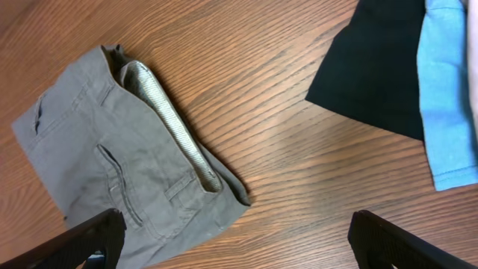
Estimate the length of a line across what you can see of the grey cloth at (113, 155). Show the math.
Real size ≈ 28.9 cm
Endpoints: (55, 83), (189, 247)
Size in pixels = √((189 − 55)² + (247 − 83)²) = 212 px
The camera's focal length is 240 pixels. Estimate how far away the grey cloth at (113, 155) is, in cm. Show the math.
Distance from the camera = focal length × real size / size in pixels = 240 × 28.9 / 212 = 32.7 cm
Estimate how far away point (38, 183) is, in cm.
43.1
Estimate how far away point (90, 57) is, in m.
0.288
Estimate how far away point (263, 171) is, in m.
0.292
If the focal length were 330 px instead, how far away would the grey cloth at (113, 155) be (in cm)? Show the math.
Distance from the camera = focal length × real size / size in pixels = 330 × 28.9 / 212 = 45.0 cm
